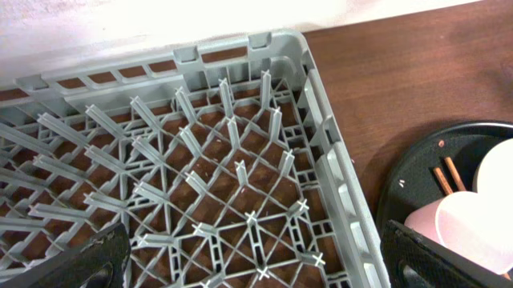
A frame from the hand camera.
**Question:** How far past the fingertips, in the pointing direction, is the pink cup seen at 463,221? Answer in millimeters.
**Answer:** Estimated 129 mm.

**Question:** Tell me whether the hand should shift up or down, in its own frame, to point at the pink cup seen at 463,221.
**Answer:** Go down.

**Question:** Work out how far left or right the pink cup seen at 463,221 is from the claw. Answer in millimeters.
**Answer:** My estimate is 209 mm right.

